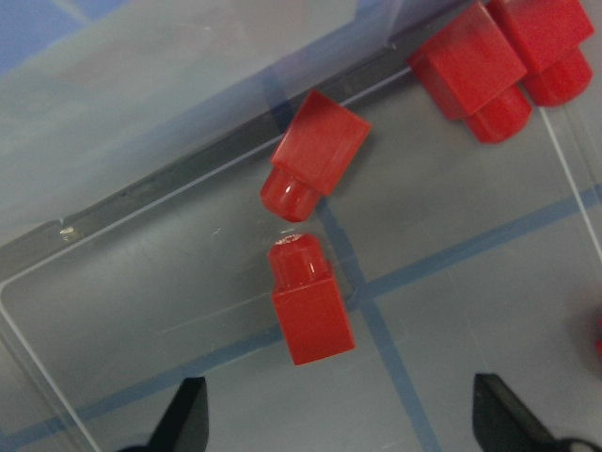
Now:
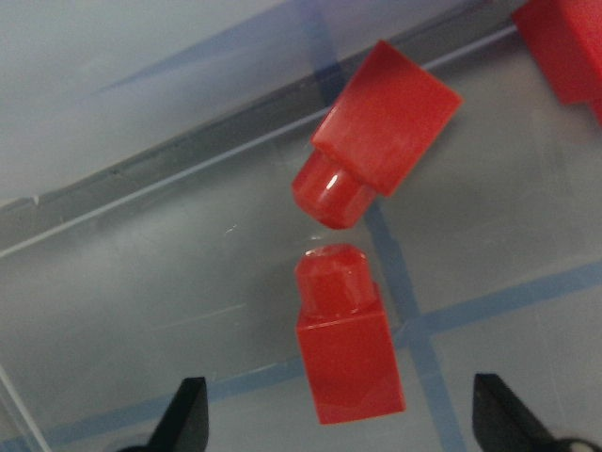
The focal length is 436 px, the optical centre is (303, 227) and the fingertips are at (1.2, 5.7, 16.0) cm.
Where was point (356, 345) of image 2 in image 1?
[315, 303]
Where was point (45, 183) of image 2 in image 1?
[68, 208]
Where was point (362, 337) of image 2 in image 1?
[319, 297]
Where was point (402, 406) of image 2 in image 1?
[352, 344]
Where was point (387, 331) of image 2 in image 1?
[336, 291]
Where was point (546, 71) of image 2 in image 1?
[434, 97]
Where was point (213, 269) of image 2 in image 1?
[206, 262]
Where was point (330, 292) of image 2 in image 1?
[294, 267]
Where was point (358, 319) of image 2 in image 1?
[315, 285]
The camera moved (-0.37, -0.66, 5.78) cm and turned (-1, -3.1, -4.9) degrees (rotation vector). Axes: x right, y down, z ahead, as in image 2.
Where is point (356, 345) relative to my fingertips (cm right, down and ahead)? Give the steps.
Match in image 1: (315, 303)
Lens distortion: small
With the camera's turn undone = (315, 303) rotated by (1, 3.1, 4.9) degrees = (332, 297)
Shift in y = 297 - 345 = -48 px
Pixels from centre = 297 - 227 = 70 px
Depth = (focal length · move down - pixels from centre · move ahead) / shift = (436 · (-0.66) - 70 · 5.78) / (-48) = (-287.76 - 404.6) / (-48) = -692.36 / (-48) = 14.4 cm
Right of the camera = (x - centre x) · depth / focal length = (356 - 303) · 14.4 / 436 = 1.8 cm
Down from the camera = (y - centre y) · depth / focal length = (345 - 227) · 14.4 / 436 = 3.9 cm
From the fingertips = (right, down, depth) - fingertips = (1.8, 3.9, 14.4) - (1.2, 5.7, 16.0) = (0.6, -1.8, -1.6) cm
Between the fingers? no
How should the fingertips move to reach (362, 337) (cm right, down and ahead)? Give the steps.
Match in image 1: (319, 297)
Lens distortion: small
With the camera's turn undone = (319, 297) rotated by (1, 3.1, 4.9) degrees = (337, 292)
Shift in y = 292 - 337 = -45 px
Pixels from centre = 292 - 227 = 65 px
Depth = (focal length · move down - pixels from centre · move ahead) / shift = (436 · (-0.66) - 65 · 5.78) / (-45) = (-287.76 - 375.7) / (-45) = -663.46 / (-45) = 14.7 cm
Right of the camera = (x - centre x) · depth / focal length = (362 - 303) · 14.7 / 436 = 2.0 cm
Down from the camera = (y - centre y) · depth / focal length = (337 - 227) · 14.7 / 436 = 3.7 cm
From the fingertips = (right, down, depth) - fingertips = (2.0, 3.7, 14.7) - (1.2, 5.7, 16.0) = (0.8, -2.0, -1.3) cm
Between the fingers? no
